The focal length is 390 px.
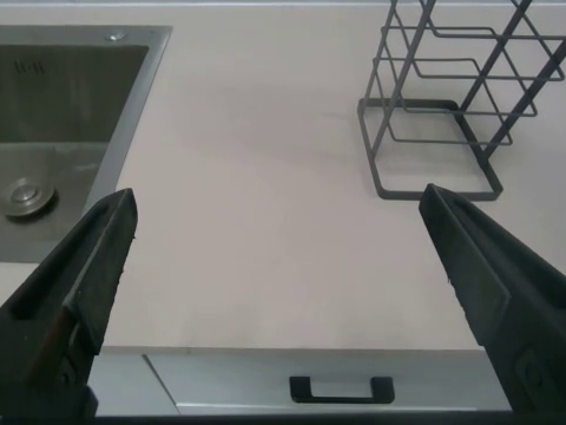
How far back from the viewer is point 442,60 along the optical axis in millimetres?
578

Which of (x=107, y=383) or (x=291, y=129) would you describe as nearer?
(x=107, y=383)

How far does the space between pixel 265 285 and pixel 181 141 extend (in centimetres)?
20.2

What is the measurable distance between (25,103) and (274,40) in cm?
42.5

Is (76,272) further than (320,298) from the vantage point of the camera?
No

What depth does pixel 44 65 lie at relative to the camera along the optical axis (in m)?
0.568

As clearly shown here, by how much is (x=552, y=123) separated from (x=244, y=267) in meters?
0.427

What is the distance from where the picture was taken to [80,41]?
55.6 centimetres

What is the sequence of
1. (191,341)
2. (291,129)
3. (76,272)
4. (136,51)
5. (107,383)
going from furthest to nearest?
(136,51) > (291,129) > (107,383) > (191,341) > (76,272)

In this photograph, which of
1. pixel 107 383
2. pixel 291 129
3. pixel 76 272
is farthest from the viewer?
pixel 291 129

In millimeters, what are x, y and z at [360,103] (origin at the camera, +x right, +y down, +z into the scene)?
(92, -133, 477)

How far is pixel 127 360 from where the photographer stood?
29.1cm

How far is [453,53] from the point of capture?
59.4cm

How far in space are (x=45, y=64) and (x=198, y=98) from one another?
0.956ft

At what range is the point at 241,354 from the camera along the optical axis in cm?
27.9

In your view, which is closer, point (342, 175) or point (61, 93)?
point (342, 175)

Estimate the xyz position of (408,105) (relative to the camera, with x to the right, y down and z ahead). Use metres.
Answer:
(0.153, -0.131, 0.487)

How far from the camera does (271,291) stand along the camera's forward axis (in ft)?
1.017

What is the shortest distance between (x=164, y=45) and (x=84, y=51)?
0.406 feet

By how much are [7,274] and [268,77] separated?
381 millimetres

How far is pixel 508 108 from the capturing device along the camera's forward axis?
50.8cm

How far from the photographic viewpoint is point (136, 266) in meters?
0.315

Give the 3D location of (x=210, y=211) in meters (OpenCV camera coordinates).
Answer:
(-0.069, -0.001, 0.358)
